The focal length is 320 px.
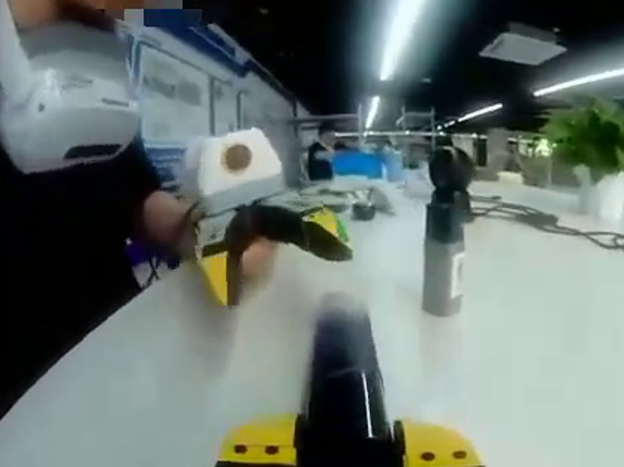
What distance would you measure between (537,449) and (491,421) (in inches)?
1.06

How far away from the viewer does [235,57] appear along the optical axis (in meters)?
3.679

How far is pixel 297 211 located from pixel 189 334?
0.124 metres

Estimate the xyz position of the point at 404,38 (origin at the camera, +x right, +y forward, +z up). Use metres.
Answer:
(1.114, 3.576, 2.683)

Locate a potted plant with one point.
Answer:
(602, 139)

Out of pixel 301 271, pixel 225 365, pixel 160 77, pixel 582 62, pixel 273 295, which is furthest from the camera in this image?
pixel 582 62

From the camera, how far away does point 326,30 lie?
12.048ft

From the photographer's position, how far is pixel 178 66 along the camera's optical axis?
8.348 ft

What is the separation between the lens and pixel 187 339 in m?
0.212

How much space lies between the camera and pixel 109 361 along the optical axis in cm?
18.3

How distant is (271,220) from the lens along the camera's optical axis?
0.855 ft

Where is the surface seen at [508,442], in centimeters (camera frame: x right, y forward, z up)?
(7.7, 9.0, -8.5)

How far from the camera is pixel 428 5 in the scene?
9.169 ft

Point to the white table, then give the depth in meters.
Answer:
(587,377), 0.110 meters

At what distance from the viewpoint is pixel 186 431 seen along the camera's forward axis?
0.121m

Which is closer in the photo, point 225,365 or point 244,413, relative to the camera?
point 244,413

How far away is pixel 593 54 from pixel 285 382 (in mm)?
4995

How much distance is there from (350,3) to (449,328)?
12.928 ft

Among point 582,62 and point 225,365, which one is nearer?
point 225,365
